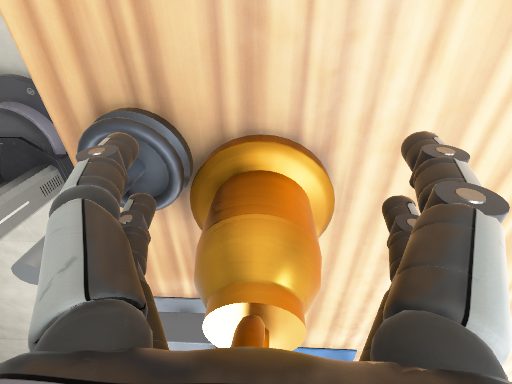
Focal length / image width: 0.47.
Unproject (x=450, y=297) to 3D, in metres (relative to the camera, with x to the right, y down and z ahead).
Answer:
(0.034, 0.019, 0.044)

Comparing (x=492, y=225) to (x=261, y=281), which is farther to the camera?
(x=261, y=281)

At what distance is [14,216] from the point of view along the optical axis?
0.82 m

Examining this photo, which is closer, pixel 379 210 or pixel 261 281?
pixel 261 281

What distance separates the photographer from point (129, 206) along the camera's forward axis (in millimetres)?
135

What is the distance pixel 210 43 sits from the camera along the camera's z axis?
210 millimetres

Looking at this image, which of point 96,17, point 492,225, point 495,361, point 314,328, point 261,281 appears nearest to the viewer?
point 495,361

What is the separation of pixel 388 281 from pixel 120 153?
1.281 ft

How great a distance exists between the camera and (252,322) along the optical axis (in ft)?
0.42

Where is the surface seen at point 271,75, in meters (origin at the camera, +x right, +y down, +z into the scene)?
(0.014, -0.104, 0.221)

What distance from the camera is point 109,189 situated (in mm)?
86

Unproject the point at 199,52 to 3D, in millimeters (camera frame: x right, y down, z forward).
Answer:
(-49, -120, 214)

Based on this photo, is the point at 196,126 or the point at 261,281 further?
the point at 196,126

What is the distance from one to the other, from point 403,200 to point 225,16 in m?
0.19

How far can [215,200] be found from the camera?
9.36 inches

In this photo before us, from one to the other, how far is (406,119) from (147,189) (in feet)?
0.90

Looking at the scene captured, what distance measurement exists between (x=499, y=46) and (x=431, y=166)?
0.20m

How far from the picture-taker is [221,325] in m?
0.17

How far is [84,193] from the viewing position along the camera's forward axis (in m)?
0.08

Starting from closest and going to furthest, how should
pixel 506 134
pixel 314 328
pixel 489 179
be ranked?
pixel 506 134 < pixel 489 179 < pixel 314 328

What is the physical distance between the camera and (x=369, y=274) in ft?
1.18

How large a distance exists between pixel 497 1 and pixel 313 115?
15.2 centimetres

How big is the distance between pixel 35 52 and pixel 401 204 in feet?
1.04
